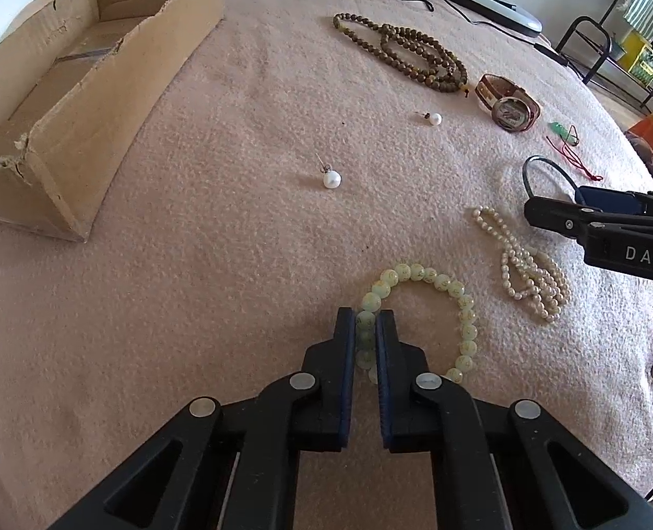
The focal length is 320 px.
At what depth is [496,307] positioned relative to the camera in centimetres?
14.5

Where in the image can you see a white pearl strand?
[529,268]

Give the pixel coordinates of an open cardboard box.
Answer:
(70,80)

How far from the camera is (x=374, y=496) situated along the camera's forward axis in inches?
4.07

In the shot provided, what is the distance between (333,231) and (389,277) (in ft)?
0.108

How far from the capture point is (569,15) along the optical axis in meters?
1.119

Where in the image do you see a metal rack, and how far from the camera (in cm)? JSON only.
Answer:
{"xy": [602, 49], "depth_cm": 97.7}

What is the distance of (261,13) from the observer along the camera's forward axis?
0.235 m

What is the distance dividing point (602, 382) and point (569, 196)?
0.144 metres

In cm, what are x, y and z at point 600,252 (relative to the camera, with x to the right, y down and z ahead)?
(11.9, -0.3, 10.4)

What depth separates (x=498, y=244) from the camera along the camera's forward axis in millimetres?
161

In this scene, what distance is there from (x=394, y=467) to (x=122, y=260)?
0.146 metres

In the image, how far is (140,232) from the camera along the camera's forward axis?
5.23 inches

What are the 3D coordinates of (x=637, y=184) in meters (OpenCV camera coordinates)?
(0.369, -0.088, 0.239)

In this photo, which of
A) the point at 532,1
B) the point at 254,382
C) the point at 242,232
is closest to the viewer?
the point at 254,382

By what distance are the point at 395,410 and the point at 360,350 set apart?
5.6 cm

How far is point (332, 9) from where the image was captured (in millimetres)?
260

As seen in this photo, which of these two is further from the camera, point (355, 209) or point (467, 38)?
point (467, 38)

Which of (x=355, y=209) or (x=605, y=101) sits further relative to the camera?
(x=605, y=101)

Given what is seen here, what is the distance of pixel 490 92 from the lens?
20.8 centimetres

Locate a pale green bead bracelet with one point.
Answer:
(446, 289)
